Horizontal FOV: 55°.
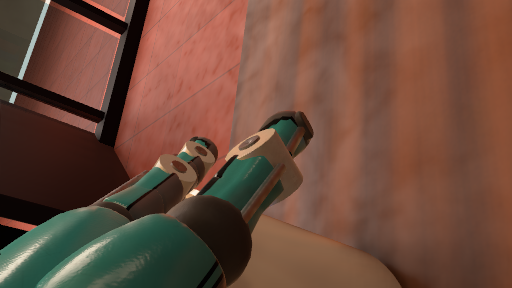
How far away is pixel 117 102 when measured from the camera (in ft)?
7.226

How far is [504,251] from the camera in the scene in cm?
18.6

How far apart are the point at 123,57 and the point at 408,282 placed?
2.238 meters

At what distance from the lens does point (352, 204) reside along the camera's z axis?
0.256 metres

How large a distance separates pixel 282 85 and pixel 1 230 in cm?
172.7

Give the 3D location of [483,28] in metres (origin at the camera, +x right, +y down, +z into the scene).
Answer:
(0.107, -0.054, 0.229)

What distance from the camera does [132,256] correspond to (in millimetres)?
61

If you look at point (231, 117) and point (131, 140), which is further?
point (131, 140)

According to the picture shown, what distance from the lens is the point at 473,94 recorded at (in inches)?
8.68

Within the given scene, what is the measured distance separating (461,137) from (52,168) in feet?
4.953

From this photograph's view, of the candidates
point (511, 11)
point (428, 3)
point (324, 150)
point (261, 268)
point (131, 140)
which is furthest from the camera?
point (131, 140)

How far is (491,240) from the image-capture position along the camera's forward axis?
191 mm

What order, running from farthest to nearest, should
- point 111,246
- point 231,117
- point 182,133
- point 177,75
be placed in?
1. point 177,75
2. point 182,133
3. point 231,117
4. point 111,246

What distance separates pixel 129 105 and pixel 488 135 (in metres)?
2.067

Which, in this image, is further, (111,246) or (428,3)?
(428,3)

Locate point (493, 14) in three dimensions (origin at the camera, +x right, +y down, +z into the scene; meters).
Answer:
(0.110, -0.060, 0.227)

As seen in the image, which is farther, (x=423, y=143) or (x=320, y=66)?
(x=320, y=66)

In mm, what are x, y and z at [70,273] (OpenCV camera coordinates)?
(-22, 16, 59)

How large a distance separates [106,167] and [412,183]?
5.586 feet

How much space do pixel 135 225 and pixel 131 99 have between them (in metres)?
2.177

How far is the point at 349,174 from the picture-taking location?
26.6 centimetres

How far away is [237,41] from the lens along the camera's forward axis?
4.955 ft

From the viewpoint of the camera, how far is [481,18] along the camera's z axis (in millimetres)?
231
